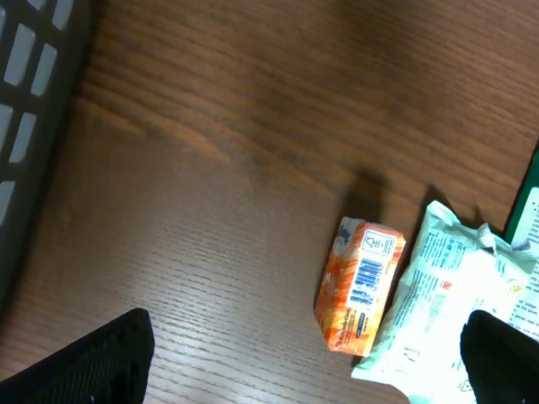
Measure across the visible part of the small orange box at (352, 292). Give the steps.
Actual size: about 7.6 cm
Edge pixels: (334, 350), (375, 223)
Size in pixels = sqrt((375 - 334)^2 + (350 - 223)^2) = 133 px
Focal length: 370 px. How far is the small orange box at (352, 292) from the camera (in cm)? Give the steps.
Distance = focal length * actual size / size in pixels = 370 * 7.6 / 133 = 21.1 cm
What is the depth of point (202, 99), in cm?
24.4
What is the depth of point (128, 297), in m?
0.24
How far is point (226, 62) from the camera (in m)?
0.24
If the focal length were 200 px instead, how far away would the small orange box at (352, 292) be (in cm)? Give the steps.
Distance = focal length * actual size / size in pixels = 200 * 7.6 / 133 = 11.4 cm
